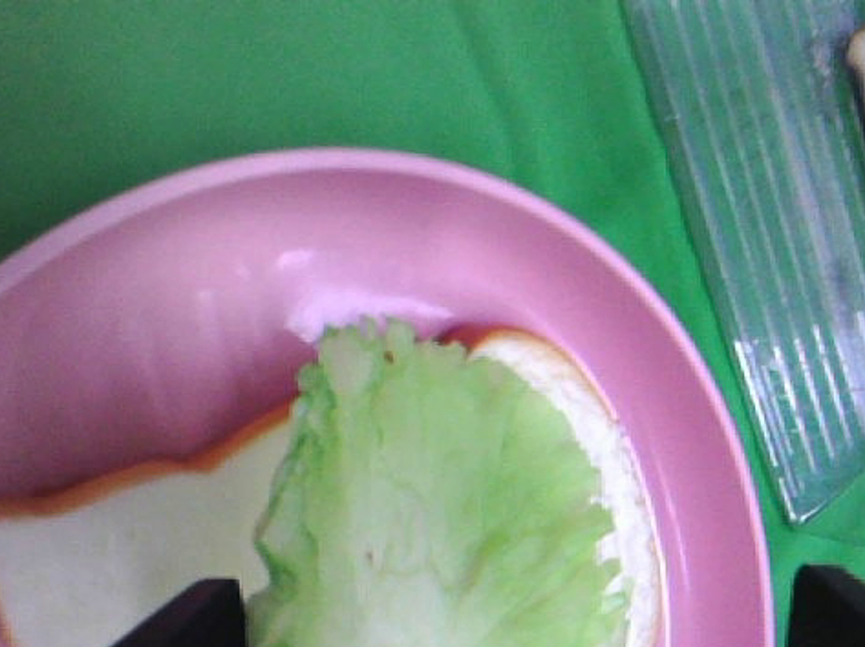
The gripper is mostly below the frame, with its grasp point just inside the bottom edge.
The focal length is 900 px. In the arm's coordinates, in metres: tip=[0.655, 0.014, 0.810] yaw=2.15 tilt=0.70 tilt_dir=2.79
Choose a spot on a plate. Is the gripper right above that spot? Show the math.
Plate: pixel (154, 320)
Where the gripper would land: (351, 581)
Error right in the picture ≈ -0.028 m
Error up in the picture ≈ 0.046 m
Picture right, in the arm's axes = (cos(yaw), sin(yaw)) = (cos(2.15), sin(2.15)) = (-0.547, 0.837)
Picture up, in the arm's axes = (-sin(yaw), cos(yaw)) = (-0.837, -0.547)
Move = error right × picture right + error up × picture up = -0.028 × (-0.547, 0.837) + 0.046 × (-0.837, -0.547) = (-0.023, -0.049) m
Goal = tip + move = (0.655, 0.014) + (-0.023, -0.049) = (0.632, -0.035) m
Length of the move = √((-0.023)² + (-0.049)²) = 0.054 m
Lined up (within 0.02 m)? 0.054 ≥ 0.02, so no
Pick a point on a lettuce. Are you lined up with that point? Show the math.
Lettuce: pixel (434, 620)
Where the gripper would land: (351, 581)
Error right in the picture ≈ 0.019 m
Error up in the picture ≈ -0.009 m
Picture right, in the arm's axes = (cos(yaw), sin(yaw)) = (cos(2.15), sin(2.15)) = (-0.547, 0.837)
Picture up, in the arm's axes = (-sin(yaw), cos(yaw)) = (-0.837, -0.547)
Move = error right × picture right + error up × picture up = 0.019 × (-0.547, 0.837) + (-0.009) × (-0.837, -0.547) = (-0.003, 0.021) m
Goal = tip + move = (0.655, 0.014) + (-0.003, 0.021) = (0.652, 0.035) m
Length of the move = √((-0.003)² + 0.021²) = 0.021 m
Lined up (within 0.02 m)? 0.021 ≥ 0.02, so no
